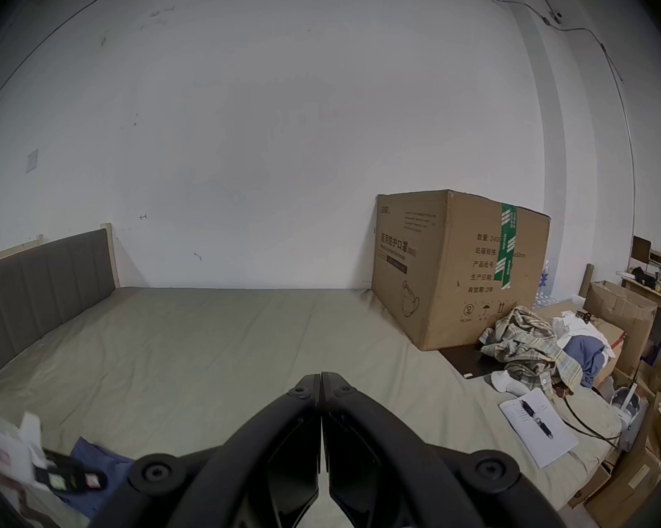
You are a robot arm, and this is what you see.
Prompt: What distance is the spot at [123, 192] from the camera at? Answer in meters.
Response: Approximately 0.939 m

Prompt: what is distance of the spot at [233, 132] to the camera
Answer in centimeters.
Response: Approximately 98.3 cm

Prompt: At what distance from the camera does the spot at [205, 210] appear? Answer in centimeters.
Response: Approximately 105.5 cm

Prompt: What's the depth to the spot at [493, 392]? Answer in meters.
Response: Approximately 0.466 m

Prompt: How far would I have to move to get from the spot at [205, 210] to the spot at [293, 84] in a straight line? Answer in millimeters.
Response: Approximately 783 mm

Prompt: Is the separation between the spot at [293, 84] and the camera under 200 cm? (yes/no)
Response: Yes

